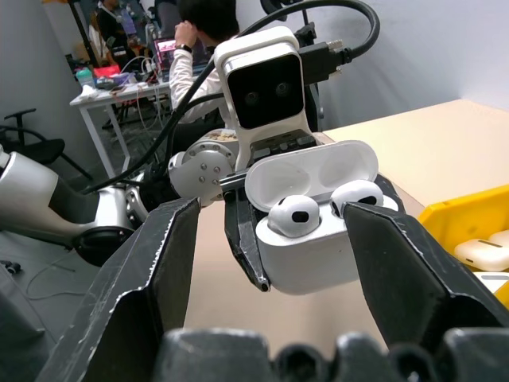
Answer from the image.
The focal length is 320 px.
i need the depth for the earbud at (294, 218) 11.3 centimeters or so.
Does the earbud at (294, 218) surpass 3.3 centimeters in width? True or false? False.
